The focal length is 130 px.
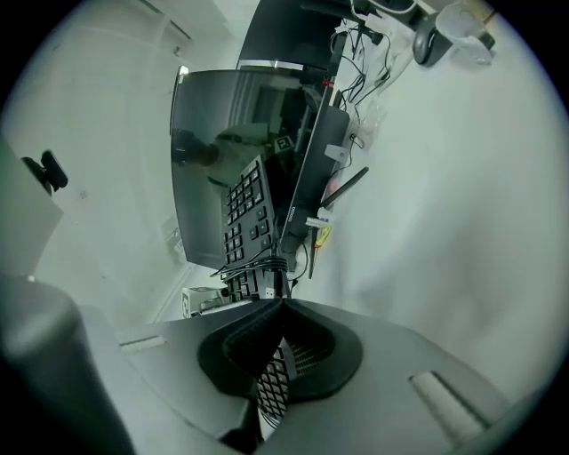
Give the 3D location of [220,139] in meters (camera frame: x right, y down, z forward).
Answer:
(-0.143, -0.204, 0.252)

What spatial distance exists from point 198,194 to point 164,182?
3.360 m

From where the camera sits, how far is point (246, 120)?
0.233 metres

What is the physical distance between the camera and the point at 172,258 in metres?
2.954

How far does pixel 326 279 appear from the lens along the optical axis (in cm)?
30.1

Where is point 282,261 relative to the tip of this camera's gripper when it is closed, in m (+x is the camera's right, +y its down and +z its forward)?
(0.004, -0.019, 0.033)

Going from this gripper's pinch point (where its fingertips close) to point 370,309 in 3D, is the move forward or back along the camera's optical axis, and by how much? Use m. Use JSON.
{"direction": "forward", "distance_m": 0.039}

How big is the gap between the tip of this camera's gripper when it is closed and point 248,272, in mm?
75

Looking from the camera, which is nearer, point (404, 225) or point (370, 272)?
point (404, 225)

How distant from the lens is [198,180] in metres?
0.304

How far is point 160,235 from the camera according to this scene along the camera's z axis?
8.255 ft

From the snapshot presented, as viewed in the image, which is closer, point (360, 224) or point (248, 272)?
point (248, 272)

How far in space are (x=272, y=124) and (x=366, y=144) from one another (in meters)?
0.201

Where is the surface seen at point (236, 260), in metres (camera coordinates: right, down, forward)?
(-0.075, 0.048, 0.198)

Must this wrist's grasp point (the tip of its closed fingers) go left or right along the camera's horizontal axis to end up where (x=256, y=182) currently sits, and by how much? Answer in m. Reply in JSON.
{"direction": "left", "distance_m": 0.034}

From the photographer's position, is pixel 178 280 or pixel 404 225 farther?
pixel 178 280

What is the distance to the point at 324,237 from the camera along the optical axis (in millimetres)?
361

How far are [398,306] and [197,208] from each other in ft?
1.529

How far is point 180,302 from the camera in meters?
2.488

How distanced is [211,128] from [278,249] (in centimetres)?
31.0

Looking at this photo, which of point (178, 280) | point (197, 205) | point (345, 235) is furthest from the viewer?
point (178, 280)

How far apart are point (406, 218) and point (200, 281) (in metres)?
3.983

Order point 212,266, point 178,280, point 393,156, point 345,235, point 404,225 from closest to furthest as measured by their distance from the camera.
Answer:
point 404,225, point 393,156, point 345,235, point 212,266, point 178,280

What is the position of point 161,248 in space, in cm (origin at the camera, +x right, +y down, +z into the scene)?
(-298.7, 45.1, 257.0)

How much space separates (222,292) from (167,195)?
3.638m

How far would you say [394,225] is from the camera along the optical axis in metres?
0.143

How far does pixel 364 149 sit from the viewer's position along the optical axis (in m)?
0.233
